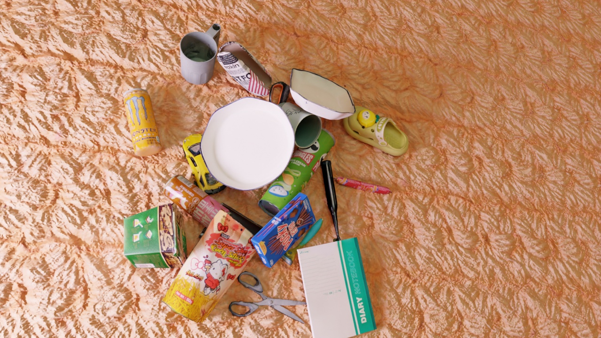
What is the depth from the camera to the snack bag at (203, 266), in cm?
87.2
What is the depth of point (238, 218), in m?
0.940
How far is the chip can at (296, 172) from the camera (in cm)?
100.8
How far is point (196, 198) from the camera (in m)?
0.894
